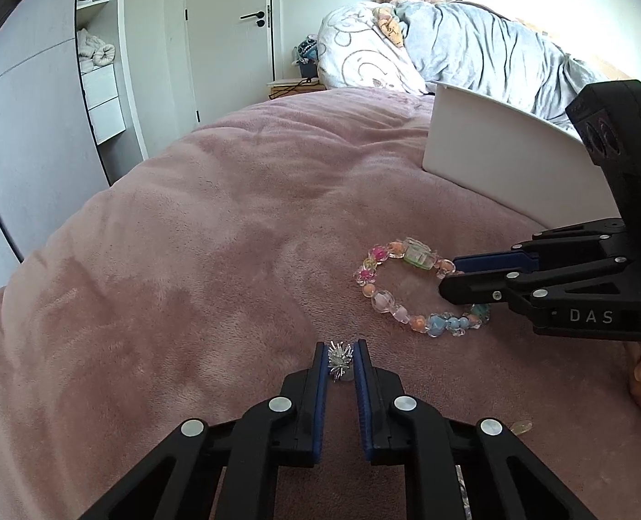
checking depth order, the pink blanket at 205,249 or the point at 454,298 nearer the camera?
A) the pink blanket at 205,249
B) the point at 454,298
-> B) the point at 454,298
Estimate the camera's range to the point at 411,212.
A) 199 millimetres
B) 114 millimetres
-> A) 199 millimetres
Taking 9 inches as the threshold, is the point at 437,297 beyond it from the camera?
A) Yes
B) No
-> B) No
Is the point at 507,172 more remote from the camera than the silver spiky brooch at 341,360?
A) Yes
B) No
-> A) Yes
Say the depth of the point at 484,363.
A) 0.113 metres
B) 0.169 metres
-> A) 0.113 metres
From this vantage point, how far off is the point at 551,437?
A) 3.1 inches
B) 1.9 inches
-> A) 3.1 inches
